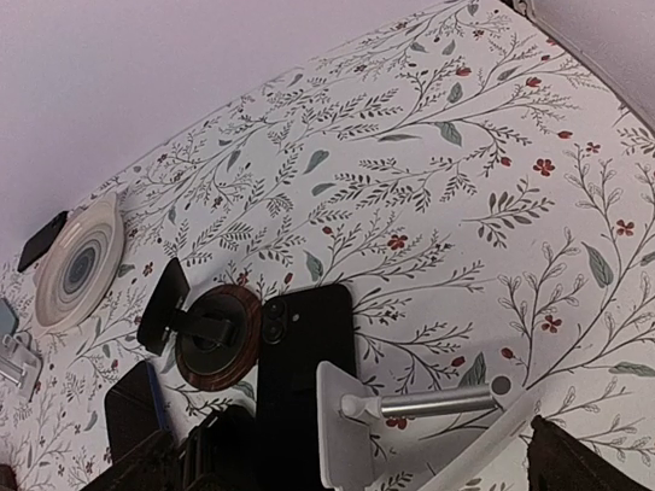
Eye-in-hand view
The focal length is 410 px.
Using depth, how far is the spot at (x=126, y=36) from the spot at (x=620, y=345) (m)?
Measured point to point, the spot at (x=126, y=36) and the spot at (x=620, y=345) are 0.590 metres apart.

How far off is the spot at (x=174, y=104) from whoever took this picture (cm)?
The z-distance from the camera to the spot at (x=174, y=104) is 52.6 centimetres.

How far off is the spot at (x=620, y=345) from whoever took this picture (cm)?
The spot at (x=620, y=345) has a depth from the camera of 19.4 centimetres.

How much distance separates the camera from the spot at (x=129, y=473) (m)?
The spot at (x=129, y=473) lies at roughly 0.072 metres from the camera.

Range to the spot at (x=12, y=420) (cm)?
The range from the camera to the spot at (x=12, y=420) is 41.4 centimetres.

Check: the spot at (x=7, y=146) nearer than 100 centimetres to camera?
Yes.

